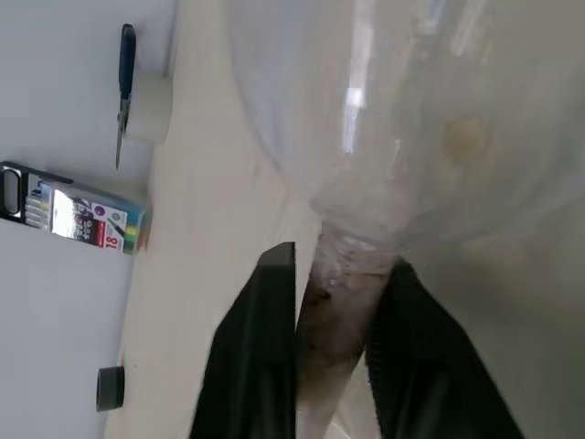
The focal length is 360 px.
the surface at <542, 114> depth beyond the surface at <310, 388> (centimeters) = 2.7
the surface at <249, 186> distance from lens (centimeters) = 21.8
closer to viewer the surface at <23, 228> vs the surface at <388, 270> = surface at <388, 270>
Euclidean the surface at <388, 270>–the surface at <310, 388> (centimeters) = 3.2
